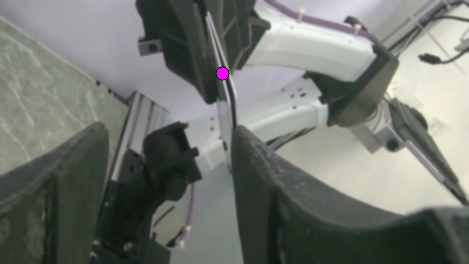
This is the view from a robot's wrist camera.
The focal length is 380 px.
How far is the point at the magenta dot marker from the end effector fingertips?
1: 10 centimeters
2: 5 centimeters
2
